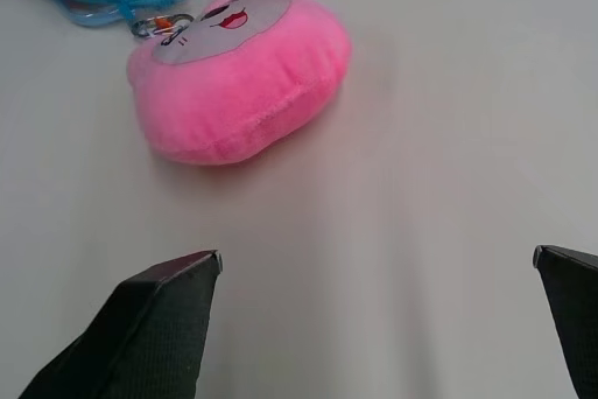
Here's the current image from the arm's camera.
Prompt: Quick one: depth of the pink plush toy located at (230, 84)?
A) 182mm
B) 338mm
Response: A

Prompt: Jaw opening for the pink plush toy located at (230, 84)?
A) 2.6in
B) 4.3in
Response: A

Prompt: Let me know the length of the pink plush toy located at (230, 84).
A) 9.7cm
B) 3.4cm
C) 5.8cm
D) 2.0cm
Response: A

